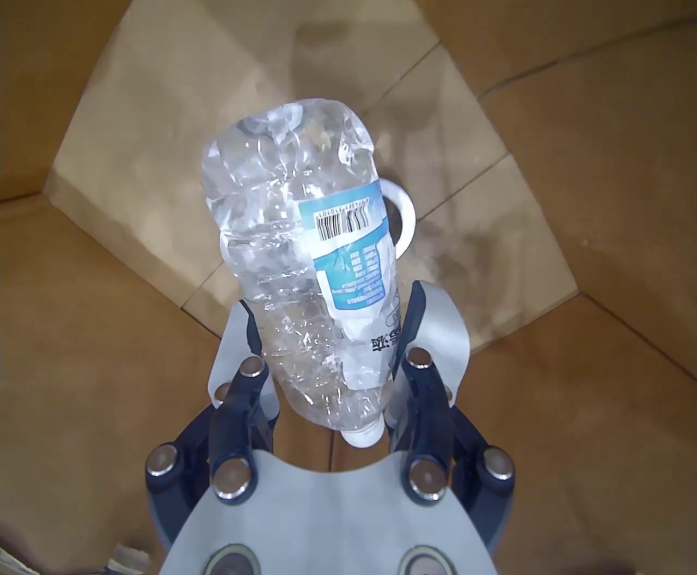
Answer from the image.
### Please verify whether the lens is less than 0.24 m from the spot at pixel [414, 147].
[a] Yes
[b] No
[a] Yes

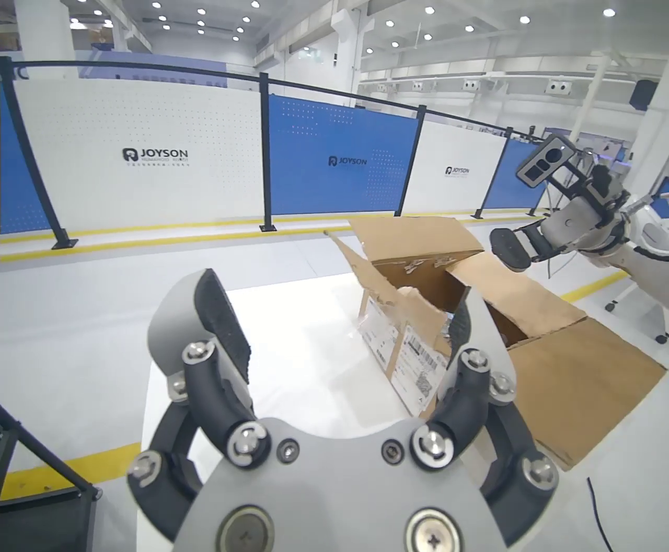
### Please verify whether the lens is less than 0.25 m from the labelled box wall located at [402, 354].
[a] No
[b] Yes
[a] No

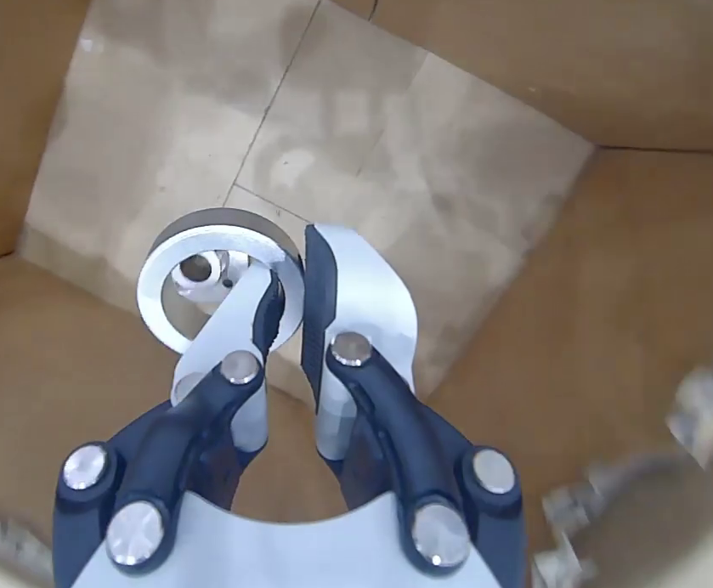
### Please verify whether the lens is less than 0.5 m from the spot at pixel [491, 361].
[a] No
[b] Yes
[b] Yes

